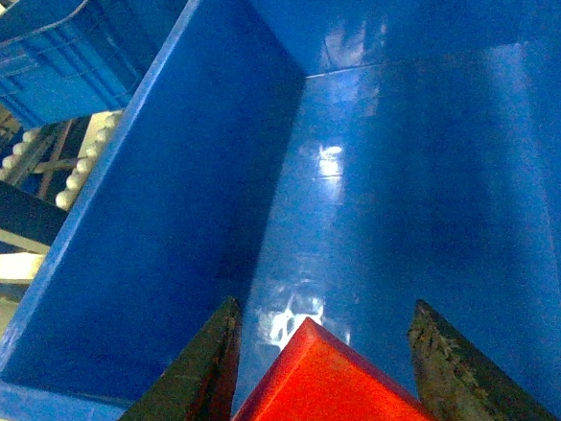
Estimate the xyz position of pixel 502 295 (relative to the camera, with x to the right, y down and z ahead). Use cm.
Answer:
(18.1, 7.0, 30.5)

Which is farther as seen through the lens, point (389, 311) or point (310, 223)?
point (310, 223)

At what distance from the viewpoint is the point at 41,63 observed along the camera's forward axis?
65.6 cm

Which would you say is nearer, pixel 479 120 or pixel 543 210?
pixel 543 210

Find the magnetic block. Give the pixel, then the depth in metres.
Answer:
(333, 394), 0.071 metres

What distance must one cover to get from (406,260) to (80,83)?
630mm

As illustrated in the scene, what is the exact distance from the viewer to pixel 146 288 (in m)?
0.32

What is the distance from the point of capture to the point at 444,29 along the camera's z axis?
1.493 feet

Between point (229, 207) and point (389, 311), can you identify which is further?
point (229, 207)

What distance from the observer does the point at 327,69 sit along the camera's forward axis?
53.6 centimetres

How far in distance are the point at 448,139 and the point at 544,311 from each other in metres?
0.20

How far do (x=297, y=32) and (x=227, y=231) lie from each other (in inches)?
10.86

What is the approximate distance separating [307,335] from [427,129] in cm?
40.1

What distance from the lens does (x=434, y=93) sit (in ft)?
1.48

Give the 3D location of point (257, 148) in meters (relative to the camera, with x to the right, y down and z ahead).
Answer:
(-0.028, -0.078, 0.485)

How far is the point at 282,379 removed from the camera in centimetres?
7.3

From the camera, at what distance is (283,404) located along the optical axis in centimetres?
7.1

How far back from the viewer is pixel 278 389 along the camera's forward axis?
0.234ft

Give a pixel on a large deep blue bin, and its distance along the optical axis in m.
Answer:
[405,178], 0.403 m
